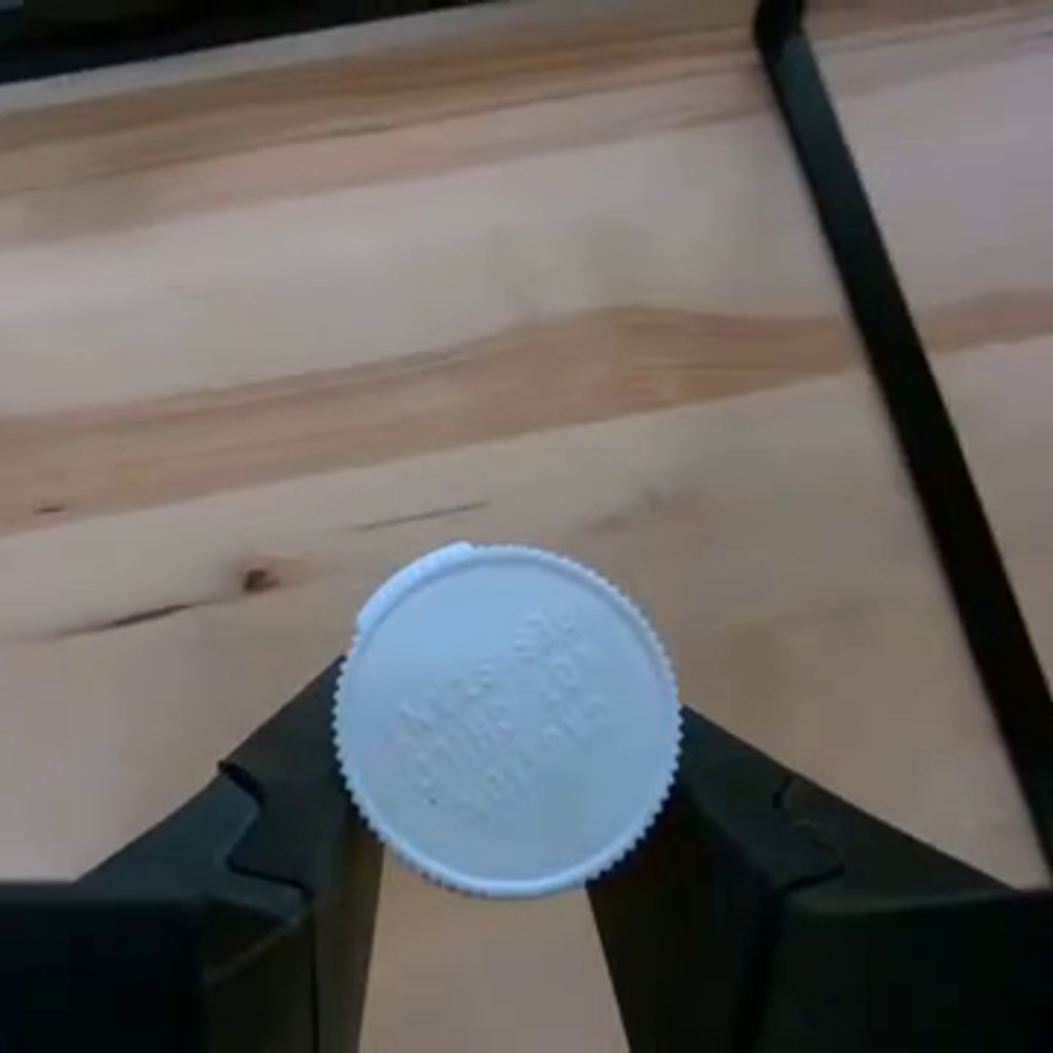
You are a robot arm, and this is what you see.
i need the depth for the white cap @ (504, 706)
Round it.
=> ~7cm
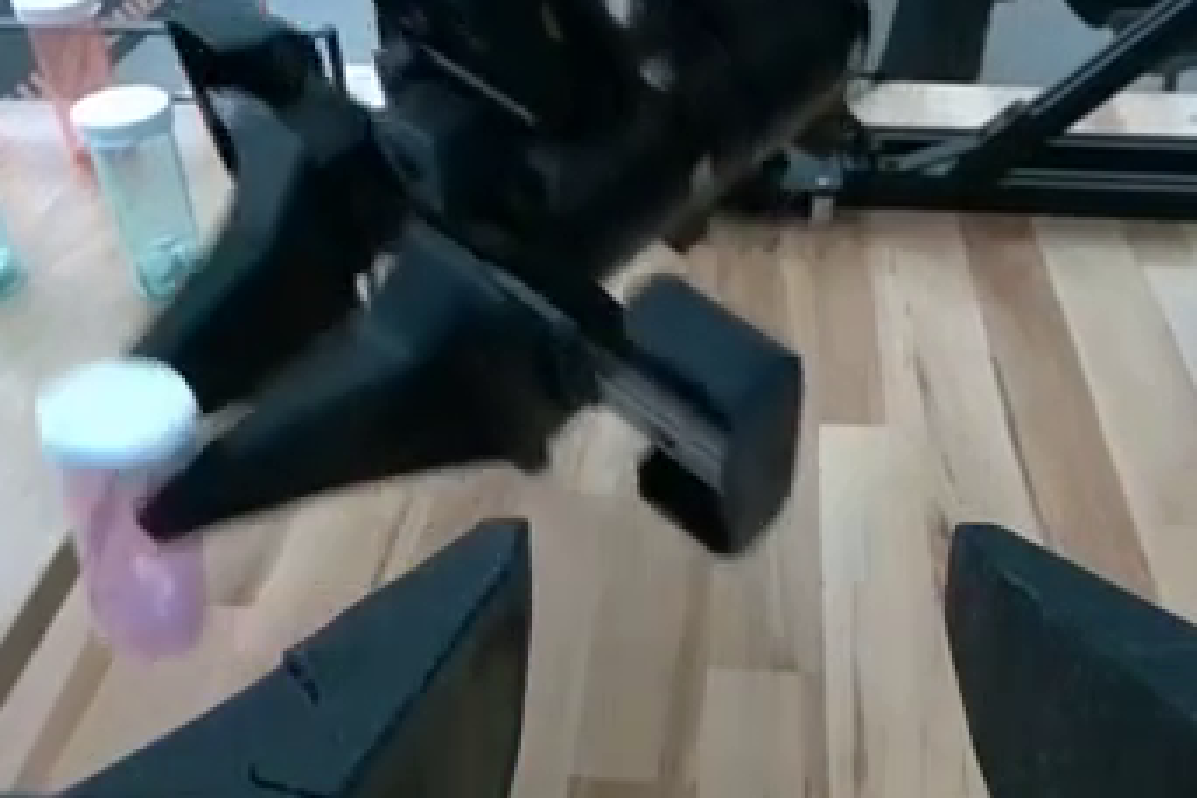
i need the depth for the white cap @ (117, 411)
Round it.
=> ~21cm
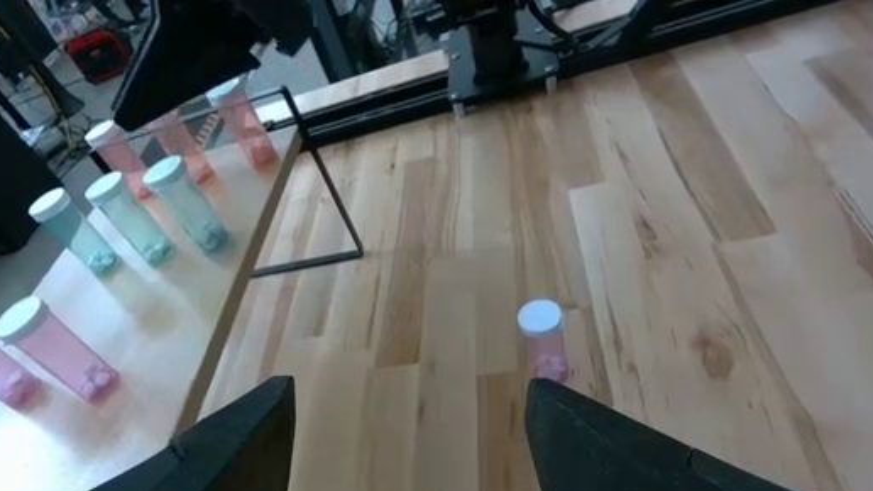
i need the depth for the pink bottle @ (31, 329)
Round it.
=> ~27cm
